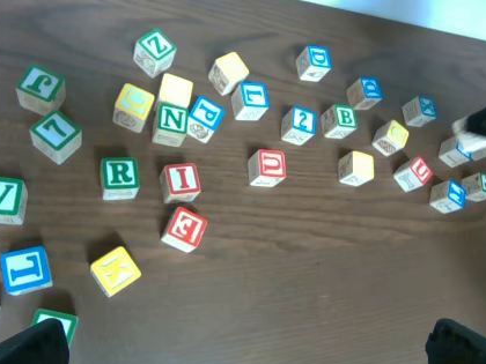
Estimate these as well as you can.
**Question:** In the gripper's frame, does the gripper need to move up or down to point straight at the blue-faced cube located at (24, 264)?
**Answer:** down

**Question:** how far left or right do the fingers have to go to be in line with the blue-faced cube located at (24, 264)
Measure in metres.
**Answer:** left by 0.166 m

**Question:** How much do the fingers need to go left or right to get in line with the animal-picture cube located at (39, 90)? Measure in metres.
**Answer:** left by 0.178 m

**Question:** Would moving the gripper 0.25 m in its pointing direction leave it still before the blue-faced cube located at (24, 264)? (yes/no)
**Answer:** no

